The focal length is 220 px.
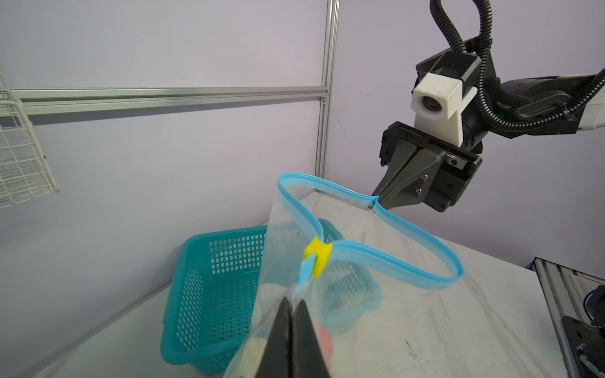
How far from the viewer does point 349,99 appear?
829mm

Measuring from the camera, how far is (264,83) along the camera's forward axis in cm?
60.7

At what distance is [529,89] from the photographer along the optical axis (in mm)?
255

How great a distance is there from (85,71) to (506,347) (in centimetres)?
84.1

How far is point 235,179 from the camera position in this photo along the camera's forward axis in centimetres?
61.7

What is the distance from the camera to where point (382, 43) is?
72.4 centimetres

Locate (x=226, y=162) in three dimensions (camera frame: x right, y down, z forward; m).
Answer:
(-0.202, -0.065, 0.576)

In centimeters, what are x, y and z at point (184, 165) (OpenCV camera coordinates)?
(-26.4, -5.0, 48.6)

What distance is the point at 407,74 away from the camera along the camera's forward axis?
2.335ft

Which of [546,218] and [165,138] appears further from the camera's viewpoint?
[546,218]

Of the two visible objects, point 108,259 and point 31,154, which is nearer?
point 31,154

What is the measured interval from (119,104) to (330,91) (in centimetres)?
68.4

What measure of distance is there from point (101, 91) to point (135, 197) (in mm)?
184

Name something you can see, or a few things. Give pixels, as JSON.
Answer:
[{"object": "yellow slider", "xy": [320, 253]}]

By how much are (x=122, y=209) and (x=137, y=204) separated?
25 millimetres

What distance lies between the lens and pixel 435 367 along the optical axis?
1.303 feet

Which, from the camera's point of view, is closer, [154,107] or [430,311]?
[154,107]

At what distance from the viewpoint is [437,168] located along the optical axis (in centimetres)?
23.8
